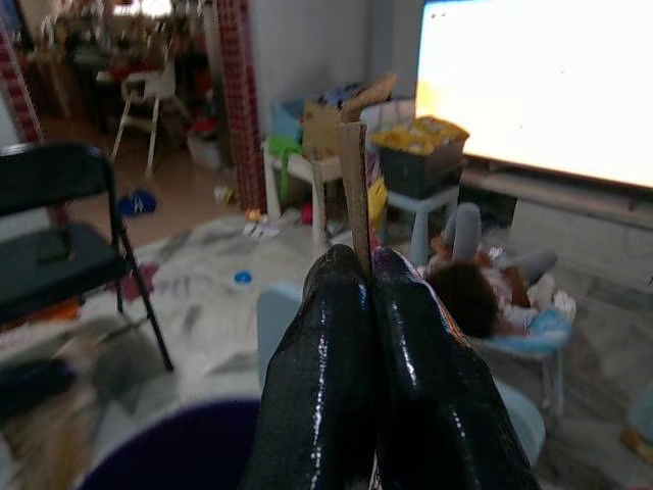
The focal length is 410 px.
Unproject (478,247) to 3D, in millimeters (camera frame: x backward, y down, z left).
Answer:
(-1230, 31, -458)

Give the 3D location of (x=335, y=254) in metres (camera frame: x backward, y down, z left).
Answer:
(-0.088, 0.004, -0.002)

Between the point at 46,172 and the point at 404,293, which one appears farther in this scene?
the point at 46,172

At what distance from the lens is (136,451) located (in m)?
0.39

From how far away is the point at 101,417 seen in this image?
1087 mm

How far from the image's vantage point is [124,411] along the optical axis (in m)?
1.10

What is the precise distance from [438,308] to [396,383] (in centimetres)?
1.5

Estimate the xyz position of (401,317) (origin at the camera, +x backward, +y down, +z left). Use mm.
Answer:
(-66, 13, -12)

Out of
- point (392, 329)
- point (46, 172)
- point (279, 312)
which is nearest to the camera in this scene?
point (392, 329)

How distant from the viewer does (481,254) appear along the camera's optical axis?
47.40 inches

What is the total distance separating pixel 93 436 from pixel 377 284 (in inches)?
48.46

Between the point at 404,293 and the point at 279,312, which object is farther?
the point at 279,312

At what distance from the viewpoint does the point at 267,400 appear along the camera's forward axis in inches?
2.43

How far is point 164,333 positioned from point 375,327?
1442mm

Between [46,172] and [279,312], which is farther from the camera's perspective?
[46,172]

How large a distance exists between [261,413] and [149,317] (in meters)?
1.22

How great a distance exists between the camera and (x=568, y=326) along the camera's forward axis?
36.13 inches

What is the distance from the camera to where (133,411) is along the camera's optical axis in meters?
1.10

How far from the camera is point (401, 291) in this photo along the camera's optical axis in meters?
0.07

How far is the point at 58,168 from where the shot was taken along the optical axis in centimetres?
91.6

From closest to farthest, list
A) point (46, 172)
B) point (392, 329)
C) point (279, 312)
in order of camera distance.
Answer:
1. point (392, 329)
2. point (279, 312)
3. point (46, 172)
